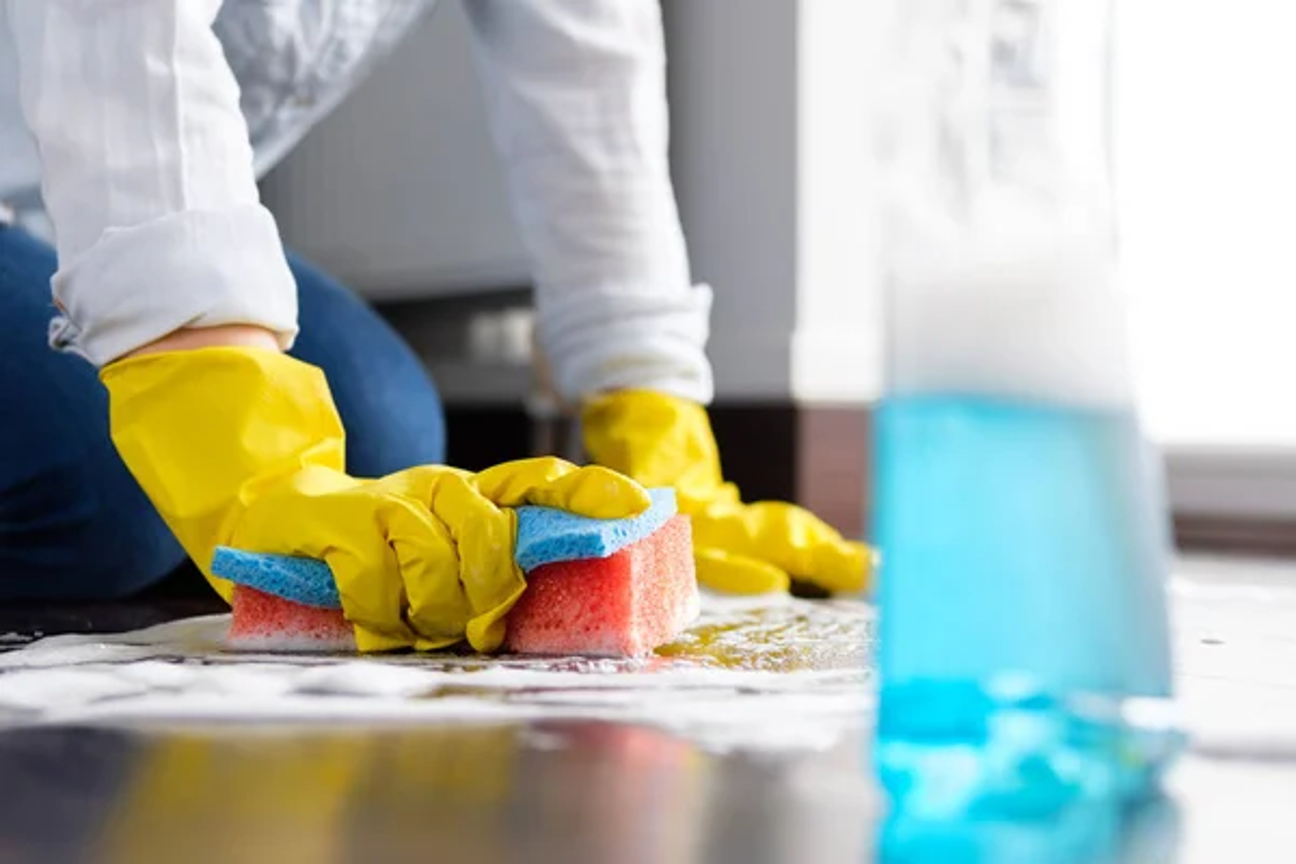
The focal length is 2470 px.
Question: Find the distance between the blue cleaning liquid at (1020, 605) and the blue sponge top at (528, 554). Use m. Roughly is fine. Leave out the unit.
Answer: 0.25

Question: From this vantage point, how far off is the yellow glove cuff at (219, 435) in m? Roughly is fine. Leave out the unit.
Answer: 0.92

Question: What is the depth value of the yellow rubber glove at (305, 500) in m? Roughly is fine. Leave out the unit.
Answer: 0.87

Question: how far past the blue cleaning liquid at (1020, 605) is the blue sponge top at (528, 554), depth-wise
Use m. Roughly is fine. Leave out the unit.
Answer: 0.21

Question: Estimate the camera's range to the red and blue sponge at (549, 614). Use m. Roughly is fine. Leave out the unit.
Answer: 0.88

